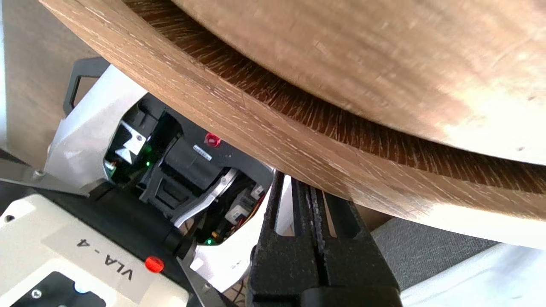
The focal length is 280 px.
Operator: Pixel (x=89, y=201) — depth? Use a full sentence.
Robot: The camera sees pixel (x=89, y=201) at a depth of 31.5cm.
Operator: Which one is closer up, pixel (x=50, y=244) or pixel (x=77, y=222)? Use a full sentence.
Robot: In this photo, of pixel (x=50, y=244) and pixel (x=77, y=222), the one closer to the camera is pixel (x=50, y=244).
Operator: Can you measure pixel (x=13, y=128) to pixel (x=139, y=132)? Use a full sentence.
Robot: The distance of pixel (x=13, y=128) from pixel (x=139, y=132) is about 78.3cm.
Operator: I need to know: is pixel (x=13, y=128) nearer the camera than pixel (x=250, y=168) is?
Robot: no
